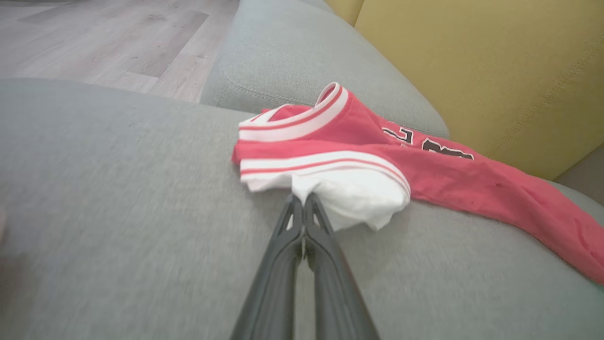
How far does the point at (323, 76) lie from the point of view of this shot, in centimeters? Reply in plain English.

46.1cm, roughly.

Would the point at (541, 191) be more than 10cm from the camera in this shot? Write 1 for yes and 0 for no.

1

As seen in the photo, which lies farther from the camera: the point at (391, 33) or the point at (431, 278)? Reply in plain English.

It's the point at (391, 33).

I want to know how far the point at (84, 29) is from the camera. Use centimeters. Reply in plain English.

That's 105.2cm.

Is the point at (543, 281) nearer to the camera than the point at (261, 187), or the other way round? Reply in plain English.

Pretty sure it's the point at (261, 187).

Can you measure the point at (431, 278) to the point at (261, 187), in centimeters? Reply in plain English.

Straight line: 13.6cm.

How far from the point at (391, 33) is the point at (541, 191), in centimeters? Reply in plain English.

I'd say 88.4cm.

